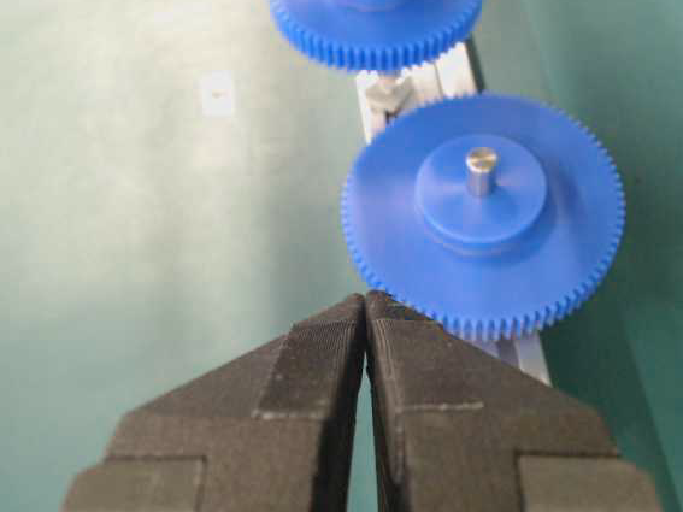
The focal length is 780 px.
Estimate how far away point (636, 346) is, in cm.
35.2
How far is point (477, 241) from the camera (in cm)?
31.7
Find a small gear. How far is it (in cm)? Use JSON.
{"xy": [483, 206], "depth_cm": 32.2}
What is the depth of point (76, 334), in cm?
38.0
